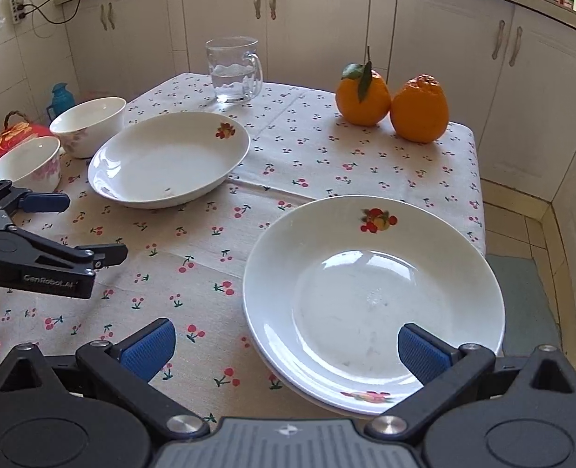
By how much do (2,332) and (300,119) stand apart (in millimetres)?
440

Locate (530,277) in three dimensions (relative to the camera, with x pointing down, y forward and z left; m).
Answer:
(0.136, 0.940, -0.803)

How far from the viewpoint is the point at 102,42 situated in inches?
54.06

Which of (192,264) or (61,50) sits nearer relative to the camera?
(192,264)

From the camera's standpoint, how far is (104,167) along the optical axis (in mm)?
349

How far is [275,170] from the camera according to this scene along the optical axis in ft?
1.228

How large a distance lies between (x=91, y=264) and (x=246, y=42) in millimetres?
422

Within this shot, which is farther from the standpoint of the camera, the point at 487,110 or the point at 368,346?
the point at 487,110

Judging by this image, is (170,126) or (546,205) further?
(546,205)

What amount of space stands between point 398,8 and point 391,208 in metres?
0.971

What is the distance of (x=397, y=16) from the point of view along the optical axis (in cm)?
91.7

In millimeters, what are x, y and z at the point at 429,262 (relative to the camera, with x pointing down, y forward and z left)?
(22, 259, -112)

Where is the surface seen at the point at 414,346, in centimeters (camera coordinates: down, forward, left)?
(3.9, 11.2, -4.5)

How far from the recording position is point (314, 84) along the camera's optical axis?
1.201m

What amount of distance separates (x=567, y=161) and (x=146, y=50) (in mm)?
1804

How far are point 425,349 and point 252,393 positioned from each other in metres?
0.132

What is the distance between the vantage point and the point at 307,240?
270 mm

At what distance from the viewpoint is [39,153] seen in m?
0.353

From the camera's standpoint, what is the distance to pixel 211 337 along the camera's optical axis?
0.748ft

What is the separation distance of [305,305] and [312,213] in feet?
0.239

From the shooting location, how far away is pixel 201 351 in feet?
0.723

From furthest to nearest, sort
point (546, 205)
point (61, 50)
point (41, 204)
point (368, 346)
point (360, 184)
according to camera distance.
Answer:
point (61, 50) → point (546, 205) → point (360, 184) → point (41, 204) → point (368, 346)

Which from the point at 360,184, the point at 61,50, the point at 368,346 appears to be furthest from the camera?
the point at 61,50
